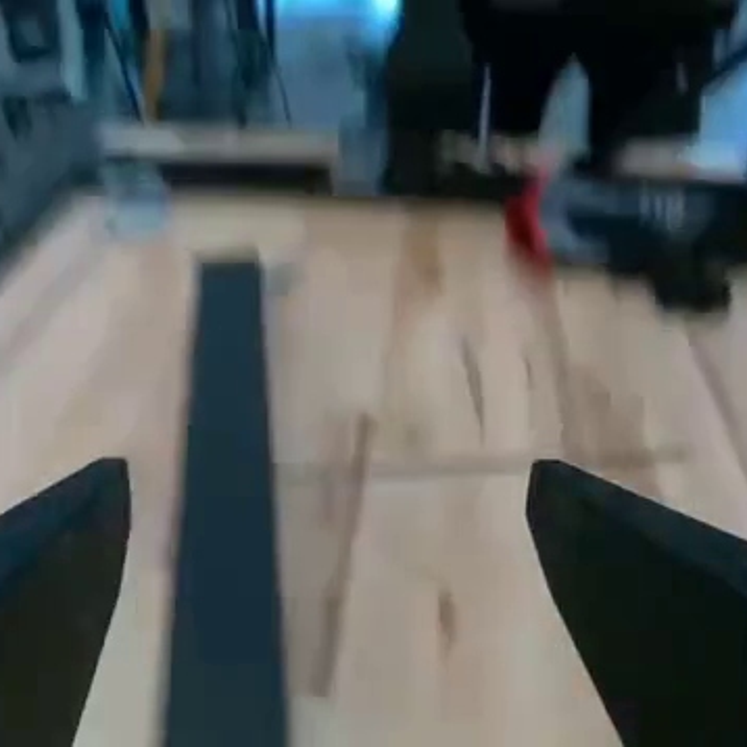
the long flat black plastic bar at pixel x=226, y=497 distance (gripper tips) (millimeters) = 251
